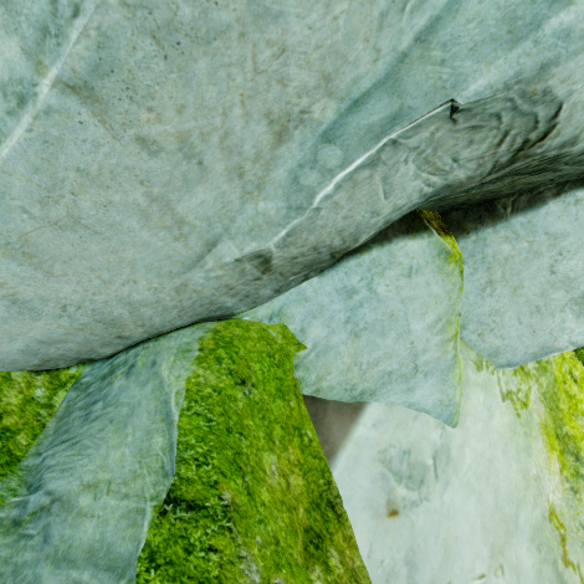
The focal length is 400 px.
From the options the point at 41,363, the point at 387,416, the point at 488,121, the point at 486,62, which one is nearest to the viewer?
the point at 486,62

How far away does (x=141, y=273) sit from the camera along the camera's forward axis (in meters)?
1.40

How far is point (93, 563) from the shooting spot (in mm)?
1022

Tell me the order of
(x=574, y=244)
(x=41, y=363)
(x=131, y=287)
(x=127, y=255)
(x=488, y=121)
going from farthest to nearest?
(x=574, y=244) > (x=41, y=363) > (x=131, y=287) > (x=127, y=255) > (x=488, y=121)

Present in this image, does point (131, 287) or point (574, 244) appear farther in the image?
point (574, 244)

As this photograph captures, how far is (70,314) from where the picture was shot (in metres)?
1.45

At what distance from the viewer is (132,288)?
145cm

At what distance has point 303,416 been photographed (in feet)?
6.28

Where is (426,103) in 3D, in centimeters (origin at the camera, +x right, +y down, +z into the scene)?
(37, -53, 115)

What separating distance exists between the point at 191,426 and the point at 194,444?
65 mm

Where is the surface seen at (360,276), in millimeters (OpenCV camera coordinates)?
(326, -74, 1942)

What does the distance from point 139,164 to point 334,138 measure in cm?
60

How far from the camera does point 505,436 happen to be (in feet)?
8.30

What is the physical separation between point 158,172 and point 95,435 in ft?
3.28

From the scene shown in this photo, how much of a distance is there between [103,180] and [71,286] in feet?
1.46

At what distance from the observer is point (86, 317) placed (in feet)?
4.89

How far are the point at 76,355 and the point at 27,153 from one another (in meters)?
1.07

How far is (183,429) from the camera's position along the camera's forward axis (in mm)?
1297

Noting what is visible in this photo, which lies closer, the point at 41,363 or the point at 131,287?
the point at 131,287

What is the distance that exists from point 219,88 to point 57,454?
1414 millimetres

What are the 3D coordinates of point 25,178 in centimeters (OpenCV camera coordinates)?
(-70, -30, 100)

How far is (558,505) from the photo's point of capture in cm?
277

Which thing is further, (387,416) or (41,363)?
(387,416)
